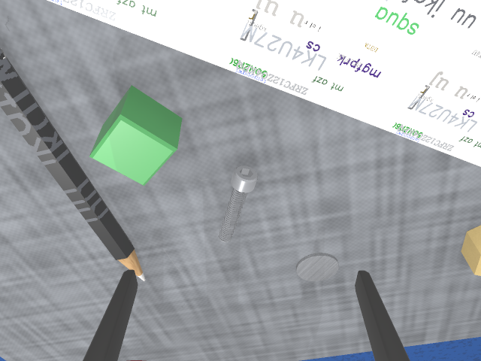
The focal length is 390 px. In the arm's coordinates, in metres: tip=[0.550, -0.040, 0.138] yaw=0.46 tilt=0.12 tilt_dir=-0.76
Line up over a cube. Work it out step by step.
Cube: at (137, 137)
Spot straight below the gripper: (241, 191)
Error right in the image ~ -0.031 m
Error up in the image ~ 0.035 m
Image right, in the arm's axes = (cos(yaw), sin(yaw)) = (cos(0.46), sin(0.46)) = (0.896, 0.444)
Image up, in the arm's axes = (-sin(yaw), cos(yaw)) = (-0.444, 0.896)
Move = error right * image right + error up * image up = -0.031 * (0.896, 0.444) + 0.035 * (-0.444, 0.896) = (-0.043, 0.018) m
Target = tip + move = (0.550, -0.040) + (-0.043, 0.018) = (0.507, -0.022) m
Distance to move = sqrt((-0.043)**2 + 0.018**2) = 0.047 m
Lined up already (within 0.02 m)? 0.047 >= 0.02, so no
